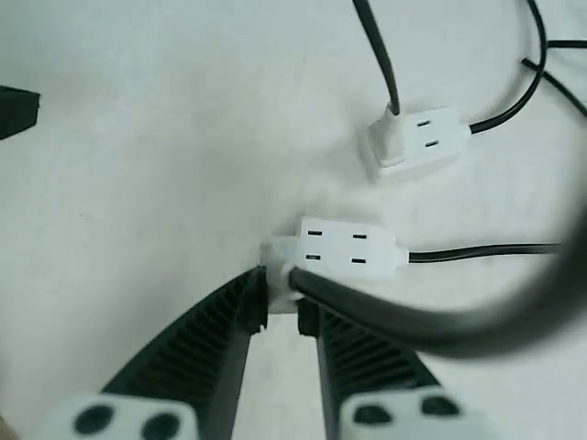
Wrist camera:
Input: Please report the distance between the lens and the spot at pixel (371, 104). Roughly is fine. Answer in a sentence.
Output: It's 24 cm away.
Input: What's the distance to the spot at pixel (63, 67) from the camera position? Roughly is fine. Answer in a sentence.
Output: I'd estimate 26 cm.
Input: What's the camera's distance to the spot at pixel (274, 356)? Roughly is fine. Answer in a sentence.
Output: It's roughly 21 cm from the lens.
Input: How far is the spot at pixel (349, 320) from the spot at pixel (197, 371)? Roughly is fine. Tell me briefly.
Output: roughly 4 cm
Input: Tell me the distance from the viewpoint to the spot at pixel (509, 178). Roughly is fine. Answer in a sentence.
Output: I'd estimate 22 cm.
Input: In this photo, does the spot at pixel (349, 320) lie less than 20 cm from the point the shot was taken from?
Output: yes
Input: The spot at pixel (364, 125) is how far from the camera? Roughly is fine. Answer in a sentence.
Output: It's about 24 cm away.
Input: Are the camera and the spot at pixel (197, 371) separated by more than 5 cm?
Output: yes
